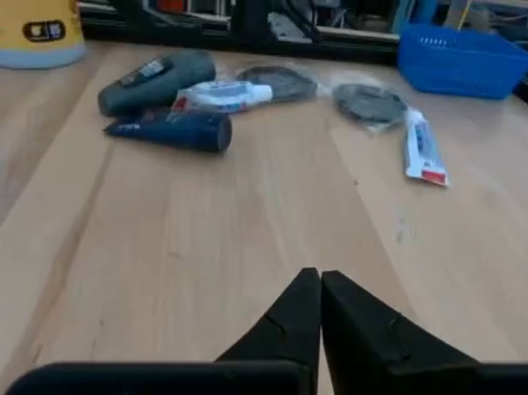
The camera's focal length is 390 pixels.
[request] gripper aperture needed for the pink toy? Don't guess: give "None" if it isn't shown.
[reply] None
